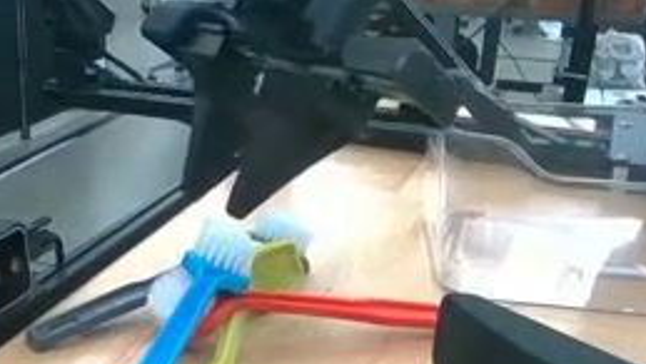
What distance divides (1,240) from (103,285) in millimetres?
92

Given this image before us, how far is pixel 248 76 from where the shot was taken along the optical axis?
424 millimetres

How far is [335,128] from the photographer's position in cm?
43.1

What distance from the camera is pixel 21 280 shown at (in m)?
0.472

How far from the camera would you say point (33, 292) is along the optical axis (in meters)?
0.485

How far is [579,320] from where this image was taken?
521 mm

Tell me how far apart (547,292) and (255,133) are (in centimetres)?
23.5

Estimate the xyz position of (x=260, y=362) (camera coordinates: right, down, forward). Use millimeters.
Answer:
(-35, 98, 438)

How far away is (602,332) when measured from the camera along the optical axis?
1.651 ft

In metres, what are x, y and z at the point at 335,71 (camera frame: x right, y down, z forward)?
(0.004, -0.055, 0.414)

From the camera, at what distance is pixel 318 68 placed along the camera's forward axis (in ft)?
1.353

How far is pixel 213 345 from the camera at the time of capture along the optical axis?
17.47 inches

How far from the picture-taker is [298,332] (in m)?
0.471

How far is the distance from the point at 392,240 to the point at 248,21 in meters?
0.254

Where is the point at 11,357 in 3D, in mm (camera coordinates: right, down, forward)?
(-172, 98, 422)
